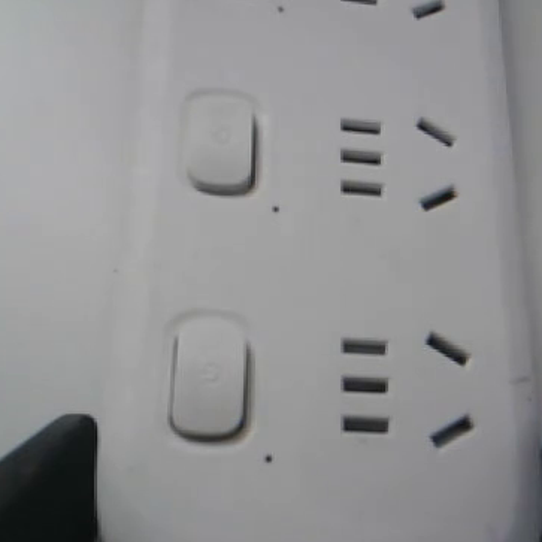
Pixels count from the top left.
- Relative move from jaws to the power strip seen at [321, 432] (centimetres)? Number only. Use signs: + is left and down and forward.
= 0.0, -1.2, 0.0
